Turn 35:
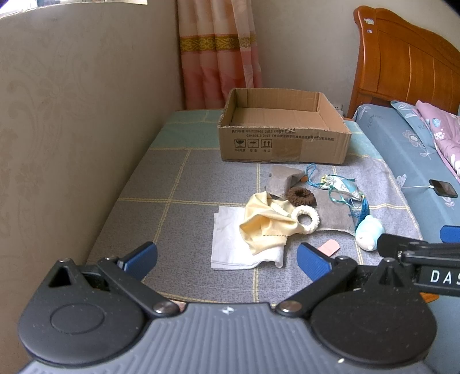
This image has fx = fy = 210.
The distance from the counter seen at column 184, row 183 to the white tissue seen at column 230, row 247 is 16.1 cm.
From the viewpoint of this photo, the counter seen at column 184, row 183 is 38.7 cm away.
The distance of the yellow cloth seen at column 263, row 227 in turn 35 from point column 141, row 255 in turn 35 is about 19.7 cm.
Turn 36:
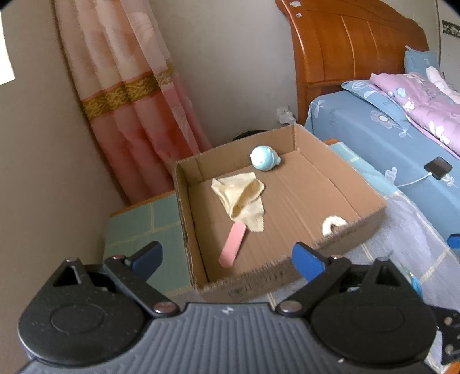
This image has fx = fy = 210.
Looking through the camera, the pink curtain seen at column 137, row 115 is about 55.6 cm away.
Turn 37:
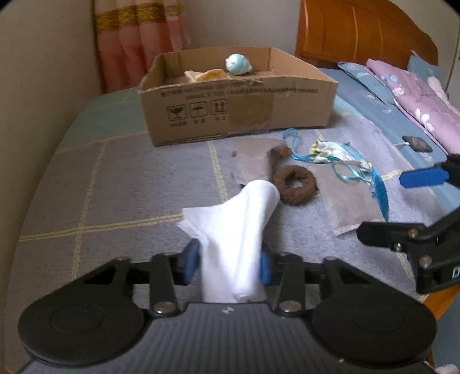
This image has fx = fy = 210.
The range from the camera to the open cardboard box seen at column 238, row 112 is 24.7 cm.
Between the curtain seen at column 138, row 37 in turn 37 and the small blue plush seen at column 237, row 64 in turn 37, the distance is 41.4 cm.
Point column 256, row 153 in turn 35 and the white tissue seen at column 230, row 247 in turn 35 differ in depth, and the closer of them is the white tissue seen at column 230, row 247 in turn 35.
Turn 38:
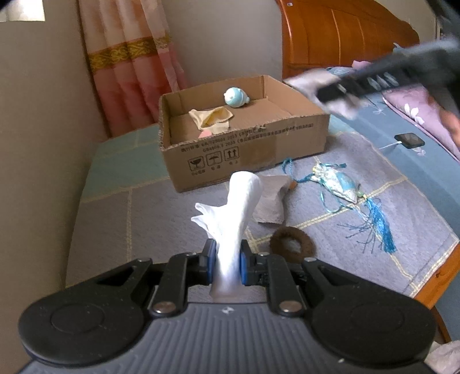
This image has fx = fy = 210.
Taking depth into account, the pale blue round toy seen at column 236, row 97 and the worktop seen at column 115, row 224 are 35.0 cm apart.
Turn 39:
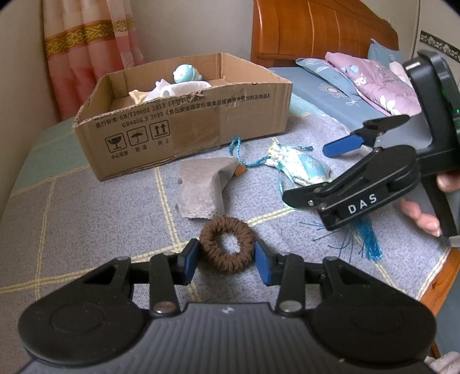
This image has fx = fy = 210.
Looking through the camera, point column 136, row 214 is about 19.2 cm away.
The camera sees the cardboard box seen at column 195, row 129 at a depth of 22.7 cm.
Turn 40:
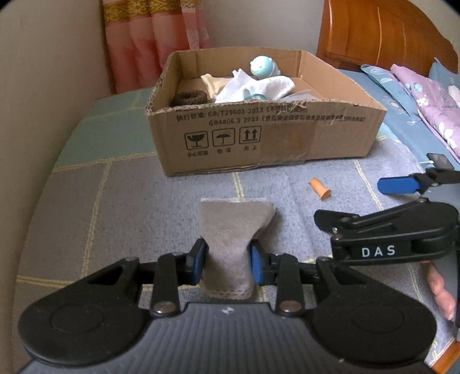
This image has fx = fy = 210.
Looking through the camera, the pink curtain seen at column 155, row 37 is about 48.2 cm away.
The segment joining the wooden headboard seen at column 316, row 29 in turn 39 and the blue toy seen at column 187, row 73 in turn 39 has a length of 111.9 cm.
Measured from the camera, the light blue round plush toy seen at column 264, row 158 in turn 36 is 37.7 cm away.
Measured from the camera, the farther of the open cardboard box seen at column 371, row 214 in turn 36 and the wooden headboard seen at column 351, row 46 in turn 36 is the wooden headboard.
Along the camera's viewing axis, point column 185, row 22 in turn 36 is 72.8 cm out.
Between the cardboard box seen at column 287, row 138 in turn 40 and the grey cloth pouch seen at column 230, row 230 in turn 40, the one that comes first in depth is the grey cloth pouch.
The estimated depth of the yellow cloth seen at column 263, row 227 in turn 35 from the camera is 28.4 cm.
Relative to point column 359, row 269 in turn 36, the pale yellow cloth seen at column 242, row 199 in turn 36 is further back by 26.0 cm.
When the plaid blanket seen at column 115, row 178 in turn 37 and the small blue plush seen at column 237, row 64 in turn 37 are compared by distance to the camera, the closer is the plaid blanket.
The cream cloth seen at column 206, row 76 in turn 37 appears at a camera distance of 33.2 cm.
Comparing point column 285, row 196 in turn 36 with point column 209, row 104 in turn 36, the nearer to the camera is point column 285, row 196 in turn 36.
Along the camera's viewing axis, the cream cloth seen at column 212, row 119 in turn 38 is 39.7 cm out.
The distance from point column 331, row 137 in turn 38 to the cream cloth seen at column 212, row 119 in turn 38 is 23.5 cm.
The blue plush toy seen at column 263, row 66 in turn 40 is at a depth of 32.2 cm.
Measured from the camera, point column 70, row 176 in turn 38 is 33.0 cm away.
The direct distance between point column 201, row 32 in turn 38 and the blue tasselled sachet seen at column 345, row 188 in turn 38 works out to 107.7 cm.
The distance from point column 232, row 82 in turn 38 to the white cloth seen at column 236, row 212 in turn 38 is 41.0 cm.
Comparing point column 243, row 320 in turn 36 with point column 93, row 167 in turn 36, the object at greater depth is point column 93, row 167 in turn 36.
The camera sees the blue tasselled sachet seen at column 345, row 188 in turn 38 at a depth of 26.1 cm.
